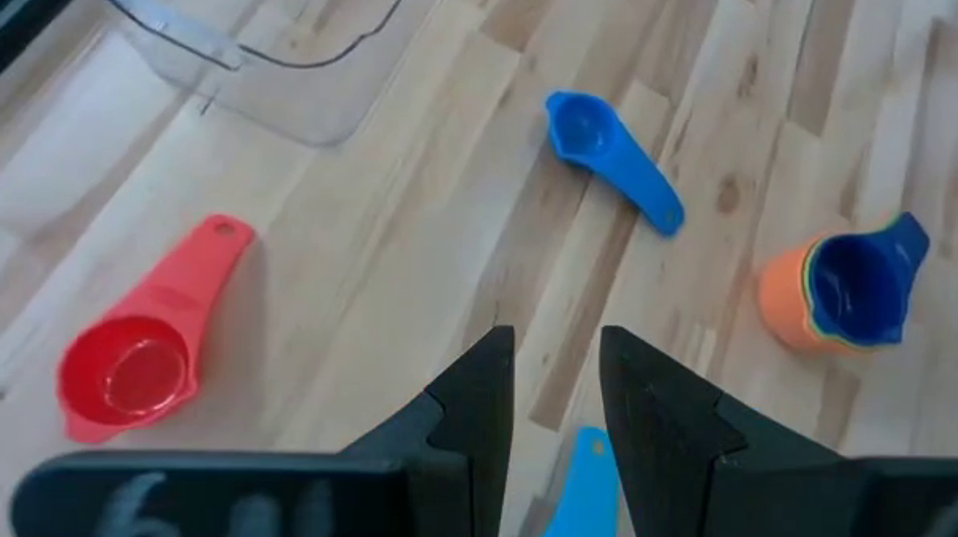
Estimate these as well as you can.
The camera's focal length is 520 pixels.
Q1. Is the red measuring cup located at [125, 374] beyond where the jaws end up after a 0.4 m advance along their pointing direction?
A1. No.

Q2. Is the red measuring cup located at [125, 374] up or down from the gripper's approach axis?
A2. Down.

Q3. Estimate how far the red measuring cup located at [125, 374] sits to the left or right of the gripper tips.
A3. Left: 22.6 cm.

